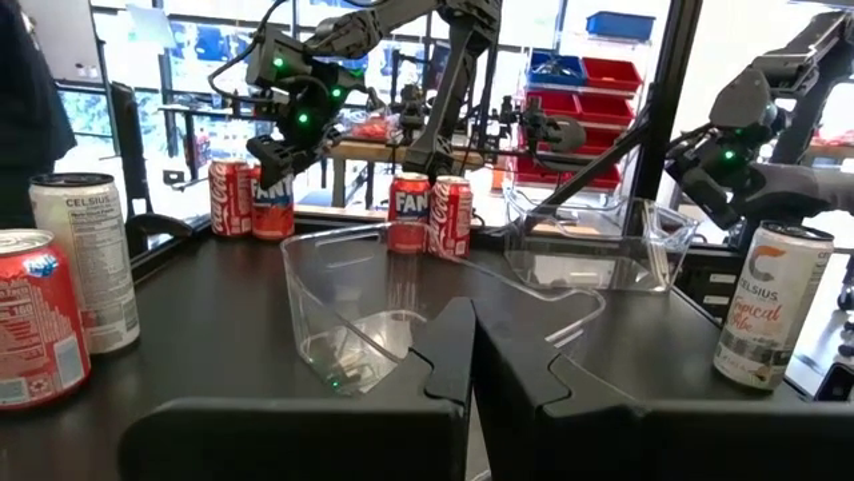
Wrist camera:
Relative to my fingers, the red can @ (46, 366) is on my left.
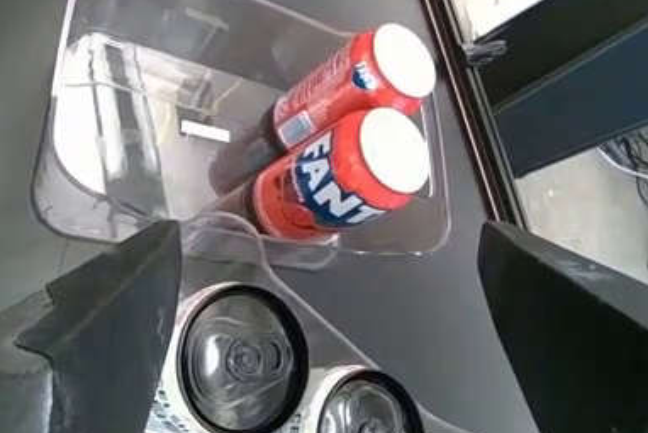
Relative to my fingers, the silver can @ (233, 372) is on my left.
